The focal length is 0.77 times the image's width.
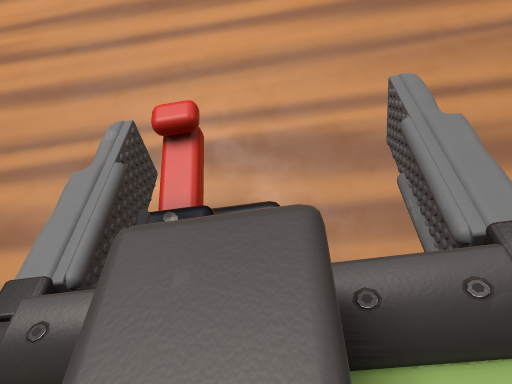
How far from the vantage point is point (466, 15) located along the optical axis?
320 millimetres

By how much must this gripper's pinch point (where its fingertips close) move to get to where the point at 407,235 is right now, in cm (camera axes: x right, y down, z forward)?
(9.1, 5.1, 9.0)

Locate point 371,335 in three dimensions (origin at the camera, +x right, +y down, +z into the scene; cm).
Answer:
(1.8, 2.3, 6.3)

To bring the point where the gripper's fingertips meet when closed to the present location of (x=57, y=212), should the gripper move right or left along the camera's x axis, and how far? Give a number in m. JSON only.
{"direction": "left", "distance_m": 0.061}

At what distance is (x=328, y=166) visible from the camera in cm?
27.9

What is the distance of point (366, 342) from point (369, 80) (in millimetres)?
277

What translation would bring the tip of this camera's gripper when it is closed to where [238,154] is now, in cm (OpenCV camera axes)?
(-1.5, -0.3, 14.0)

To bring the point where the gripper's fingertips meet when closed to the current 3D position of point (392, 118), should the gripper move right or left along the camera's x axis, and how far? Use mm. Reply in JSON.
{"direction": "right", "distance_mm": 47}

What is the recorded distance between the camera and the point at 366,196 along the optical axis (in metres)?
0.263

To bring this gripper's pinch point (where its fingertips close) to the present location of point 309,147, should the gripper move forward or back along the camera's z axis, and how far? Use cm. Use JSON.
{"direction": "forward", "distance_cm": 13.2}

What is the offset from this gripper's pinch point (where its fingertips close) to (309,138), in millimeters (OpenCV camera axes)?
(37, -15, 136)

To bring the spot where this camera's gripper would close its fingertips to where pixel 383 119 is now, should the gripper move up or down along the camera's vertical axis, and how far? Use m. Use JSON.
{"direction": "up", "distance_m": 0.028}

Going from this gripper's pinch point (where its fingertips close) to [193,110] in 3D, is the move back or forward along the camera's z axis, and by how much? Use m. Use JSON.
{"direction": "forward", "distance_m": 0.040}

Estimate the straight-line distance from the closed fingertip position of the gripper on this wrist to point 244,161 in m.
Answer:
0.137

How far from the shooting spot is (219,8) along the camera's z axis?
1.240 ft

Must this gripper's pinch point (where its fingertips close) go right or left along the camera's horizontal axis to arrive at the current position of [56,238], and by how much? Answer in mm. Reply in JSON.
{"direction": "left", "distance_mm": 57}

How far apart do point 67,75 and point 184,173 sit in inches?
9.80

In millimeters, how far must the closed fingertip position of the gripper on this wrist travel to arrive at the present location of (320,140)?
141

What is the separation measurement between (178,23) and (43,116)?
0.149 metres

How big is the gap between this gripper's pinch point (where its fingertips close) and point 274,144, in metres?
0.140
